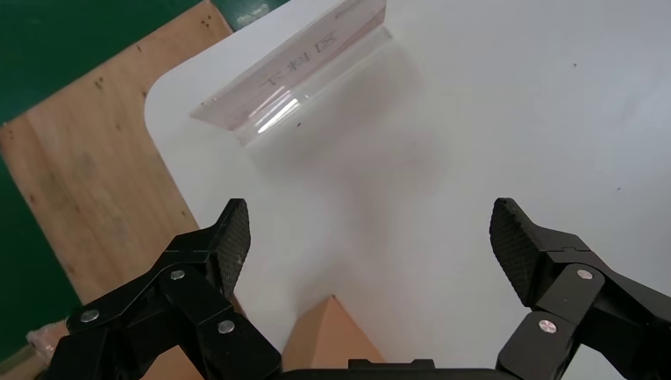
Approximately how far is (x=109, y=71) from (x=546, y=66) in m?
1.12

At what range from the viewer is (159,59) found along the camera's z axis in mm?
1068

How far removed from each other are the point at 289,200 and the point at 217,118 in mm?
116

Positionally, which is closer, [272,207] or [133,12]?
[272,207]

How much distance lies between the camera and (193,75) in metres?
0.42

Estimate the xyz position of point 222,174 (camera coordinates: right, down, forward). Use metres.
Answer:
(-0.125, -0.018, 0.422)

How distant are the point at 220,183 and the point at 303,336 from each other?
0.19 m

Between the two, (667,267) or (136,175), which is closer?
(667,267)

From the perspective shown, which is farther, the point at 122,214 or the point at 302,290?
the point at 122,214

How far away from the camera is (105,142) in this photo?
3.587ft

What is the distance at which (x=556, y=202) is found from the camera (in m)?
0.41

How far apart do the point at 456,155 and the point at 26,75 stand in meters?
1.31

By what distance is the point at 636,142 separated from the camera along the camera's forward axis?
402mm

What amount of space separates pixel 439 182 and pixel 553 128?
0.438 ft

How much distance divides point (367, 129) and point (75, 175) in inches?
41.38

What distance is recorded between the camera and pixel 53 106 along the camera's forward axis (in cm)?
109.4

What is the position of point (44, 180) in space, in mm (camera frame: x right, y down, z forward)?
(-849, -28, 1112)

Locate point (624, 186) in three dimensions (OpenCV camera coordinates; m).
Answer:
(0.314, -0.004, 0.407)

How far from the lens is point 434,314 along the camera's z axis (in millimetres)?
427

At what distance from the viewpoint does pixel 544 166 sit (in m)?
0.41

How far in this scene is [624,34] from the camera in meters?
0.39
